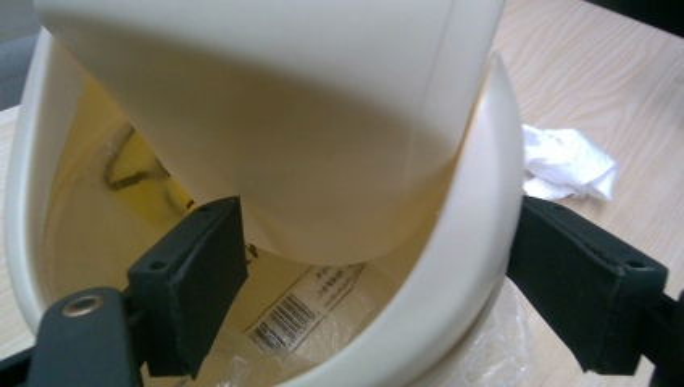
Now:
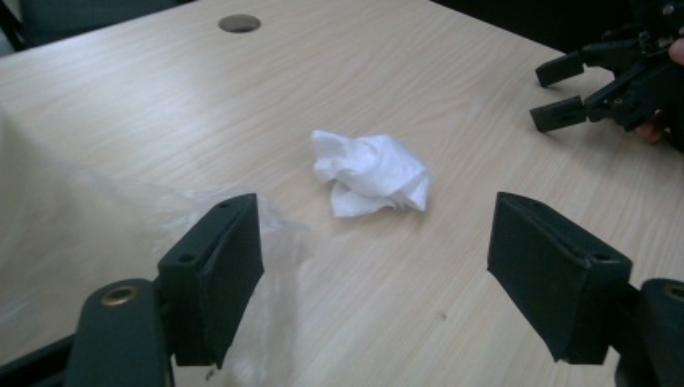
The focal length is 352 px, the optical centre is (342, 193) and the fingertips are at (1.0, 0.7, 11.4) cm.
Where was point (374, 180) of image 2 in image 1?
[571, 170]
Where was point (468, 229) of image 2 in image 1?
[646, 221]
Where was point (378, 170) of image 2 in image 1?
[576, 161]
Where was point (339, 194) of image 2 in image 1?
[527, 179]
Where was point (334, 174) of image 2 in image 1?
[528, 162]
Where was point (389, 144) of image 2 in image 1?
[581, 138]
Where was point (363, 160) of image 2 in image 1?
[556, 151]
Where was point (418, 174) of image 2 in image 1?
[609, 168]
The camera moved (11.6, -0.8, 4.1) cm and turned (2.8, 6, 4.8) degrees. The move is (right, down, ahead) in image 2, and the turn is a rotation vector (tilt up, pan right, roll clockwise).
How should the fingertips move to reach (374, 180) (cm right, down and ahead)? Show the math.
Match in image 1: (571, 170)
Lens distortion: small
With the camera's turn undone = (571, 170) rotated by (-2.8, -6, -4.8) degrees = (519, 172)
Disparity in x = 519 - 374 = 145 px
Pixels from centre = 519 - 342 = 177 px
Depth = (focal length × move right - pixels from centre × move ahead) / disparity = (352 × 11.6 - 177 × 4.1) / 145 = (4083.2 - 725.7) / 145 = 3357.5 / 145 = 23.2 cm
Right of the camera = (x - centre x) × depth / focal length = (374 - 342) × 23.2 / 352 = 2.1 cm
Down from the camera = (y - centre y) × depth / focal length = (180 - 193) × 23.2 / 352 = -0.9 cm
Offset = (right, down, depth) - fingertips = (2.1, -0.9, 23.2) - (1.0, 0.7, 11.4) = (1.1, -1.6, 11.8) cm
If I closed now, would that point be between the fingertips? no
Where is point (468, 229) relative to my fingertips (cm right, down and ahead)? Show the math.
Match in image 1: (646, 221)
Lens distortion: small
With the camera's turn undone = (646, 221) rotated by (-2.8, -6, -4.8) degrees = (589, 213)
Disparity in x = 589 - 468 = 121 px
Pixels from centre = 589 - 342 = 247 px
Depth = (focal length × move right - pixels from centre × move ahead) / disparity = (352 × 11.6 - 247 × 4.1) / 121 = (4083.2 - 1012.7) / 121 = 3070.5 / 121 = 25.4 cm
Right of the camera = (x - centre x) × depth / focal length = (468 - 342) × 25.4 / 352 = 9.1 cm
Down from the camera = (y - centre y) × depth / focal length = (229 - 193) × 25.4 / 352 = 2.6 cm
Offset = (right, down, depth) - fingertips = (9.1, 2.6, 25.4) - (1.0, 0.7, 11.4) = (8.1, 1.9, 14.0) cm
If I closed now, would that point be between the fingertips? no
